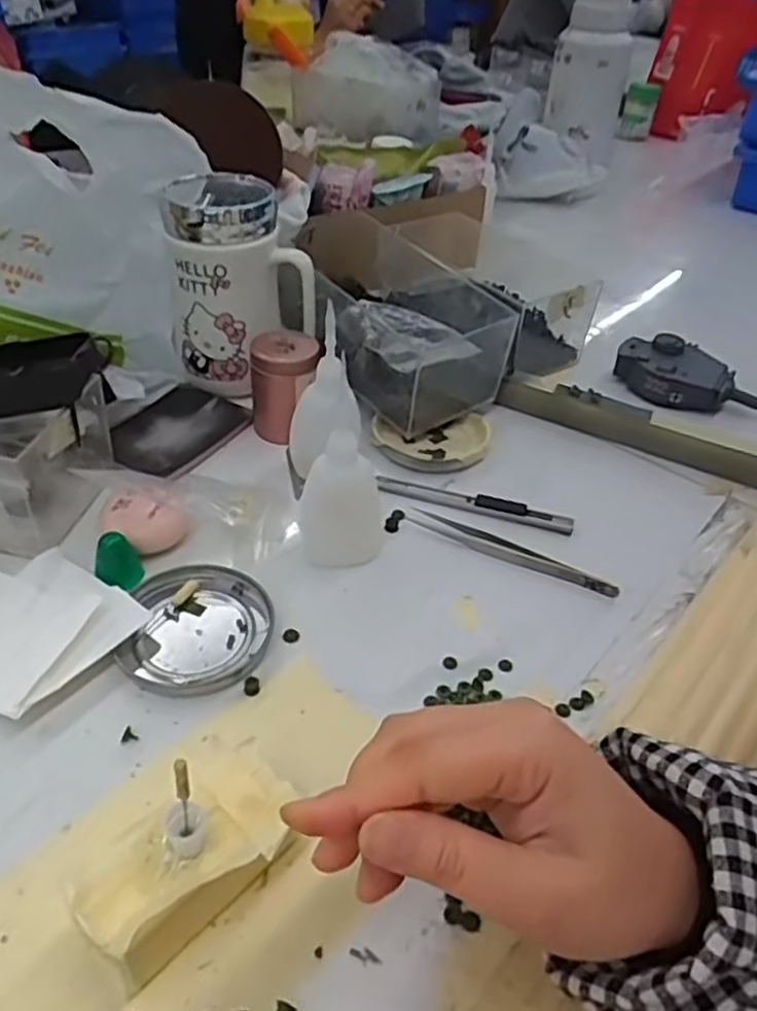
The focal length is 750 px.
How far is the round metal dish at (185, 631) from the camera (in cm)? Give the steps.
Edges: (115, 650), (267, 650)
Physical span parallel to the image plane ≈ 7.7 cm
Span in pixels = 267 - 115 = 152 px
Depth = focal length × physical span / span in pixels = 750 × 7.7 / 152 = 38.0 cm
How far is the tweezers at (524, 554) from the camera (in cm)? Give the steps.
Edges: (406, 514), (618, 590)
Physical span parallel to the image plane ≈ 13.1 cm
Span in pixels = √((618 - 406)² + (590 - 514)²) = 225 px
Depth = focal length × physical span / span in pixels = 750 × 13.1 / 225 = 43.7 cm
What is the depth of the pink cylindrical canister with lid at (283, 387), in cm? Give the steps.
Edges: (296, 331), (264, 440)
Physical span parallel to the image plane ≈ 7.6 cm
Span in pixels = √((296 - 264)² + (440 - 331)²) = 114 px
Depth = focal length × physical span / span in pixels = 750 × 7.6 / 114 = 50.0 cm
